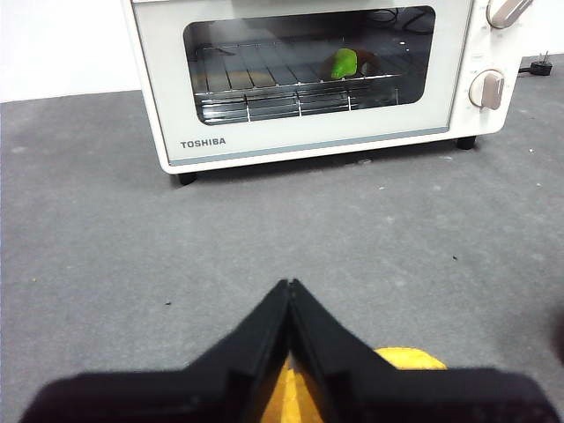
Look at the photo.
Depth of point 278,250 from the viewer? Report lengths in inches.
13.0 in
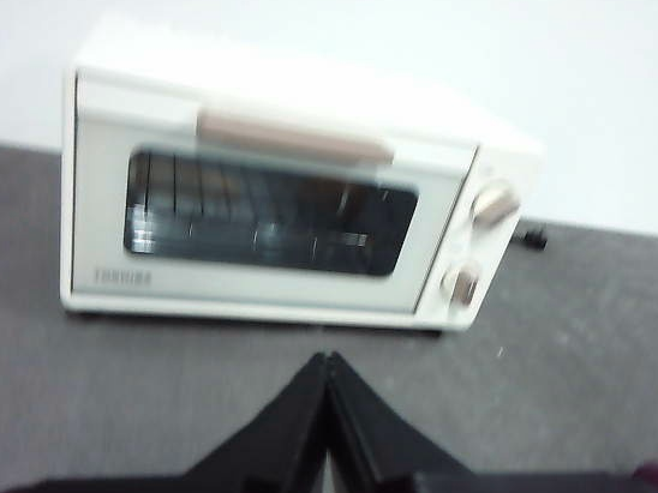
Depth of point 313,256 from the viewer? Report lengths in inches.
17.7 in
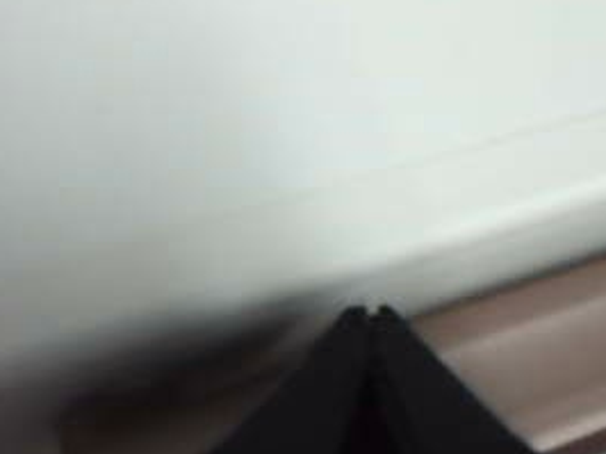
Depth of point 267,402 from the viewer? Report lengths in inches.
4.1 in
